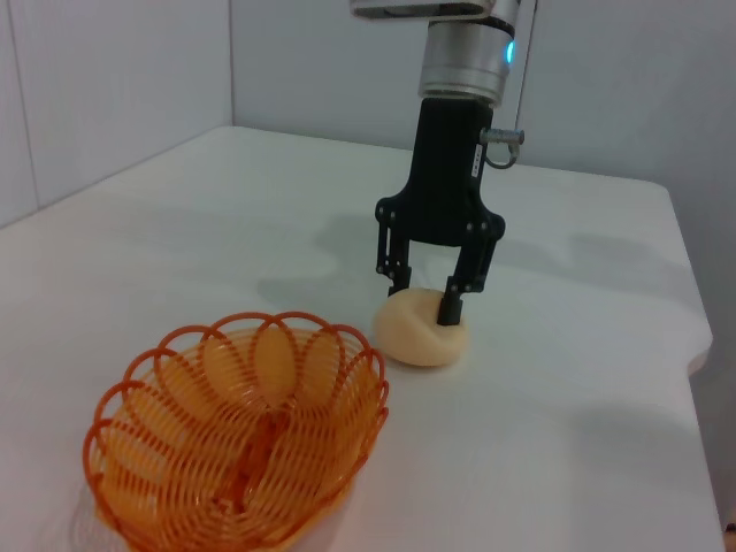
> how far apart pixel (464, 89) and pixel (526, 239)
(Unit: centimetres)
Taking depth into account, pixel (464, 89) and pixel (526, 239) are 28 cm apart.
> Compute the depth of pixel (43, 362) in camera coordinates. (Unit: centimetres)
The camera sees pixel (43, 362) at a depth of 44 cm.
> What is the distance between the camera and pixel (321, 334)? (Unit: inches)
Looking through the camera, pixel (321, 334) is about 17 in away.
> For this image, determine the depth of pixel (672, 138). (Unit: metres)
Seen from the camera, pixel (672, 138) lies at a depth of 0.83 m.
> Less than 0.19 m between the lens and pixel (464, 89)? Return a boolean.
false
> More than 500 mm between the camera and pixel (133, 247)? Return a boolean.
true
